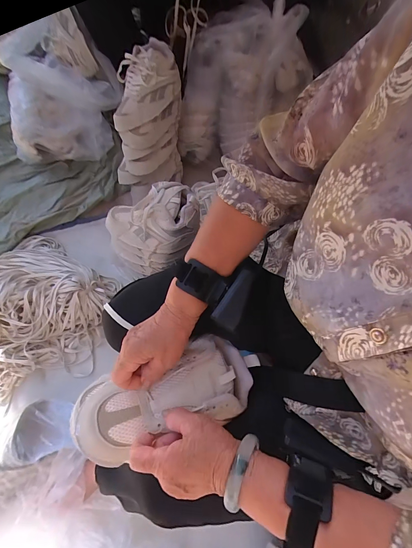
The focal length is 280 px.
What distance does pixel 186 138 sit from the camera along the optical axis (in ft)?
2.987

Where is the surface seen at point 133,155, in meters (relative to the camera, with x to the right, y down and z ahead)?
(-0.199, -0.326, 0.762)

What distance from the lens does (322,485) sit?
0.790 ft

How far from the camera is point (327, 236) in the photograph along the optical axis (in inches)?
8.56

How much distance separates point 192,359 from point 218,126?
833mm

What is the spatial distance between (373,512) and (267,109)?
99.1 centimetres

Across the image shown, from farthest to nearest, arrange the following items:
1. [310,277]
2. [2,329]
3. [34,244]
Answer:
1. [34,244]
2. [2,329]
3. [310,277]

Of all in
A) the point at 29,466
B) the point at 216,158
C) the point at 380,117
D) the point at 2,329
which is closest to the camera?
the point at 380,117

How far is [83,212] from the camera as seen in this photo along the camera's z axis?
0.884 m

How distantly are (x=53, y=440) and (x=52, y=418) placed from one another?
52 millimetres

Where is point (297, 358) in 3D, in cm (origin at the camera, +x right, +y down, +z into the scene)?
(10.3, 9.6, 31.2)

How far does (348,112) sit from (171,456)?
32.7 centimetres

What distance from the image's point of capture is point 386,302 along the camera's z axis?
0.187 m

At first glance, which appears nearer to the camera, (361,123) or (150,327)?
(361,123)

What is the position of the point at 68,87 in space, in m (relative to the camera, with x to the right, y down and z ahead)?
(-0.428, -0.582, 0.867)

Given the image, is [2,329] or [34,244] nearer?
[2,329]

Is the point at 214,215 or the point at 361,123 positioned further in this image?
the point at 214,215

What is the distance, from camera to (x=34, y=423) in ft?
1.998

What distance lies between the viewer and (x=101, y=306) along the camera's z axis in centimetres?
71.9

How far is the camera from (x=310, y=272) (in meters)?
0.245

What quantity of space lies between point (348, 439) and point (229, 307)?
183 millimetres

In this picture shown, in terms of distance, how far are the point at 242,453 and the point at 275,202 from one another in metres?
0.250

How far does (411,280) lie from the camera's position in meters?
0.177
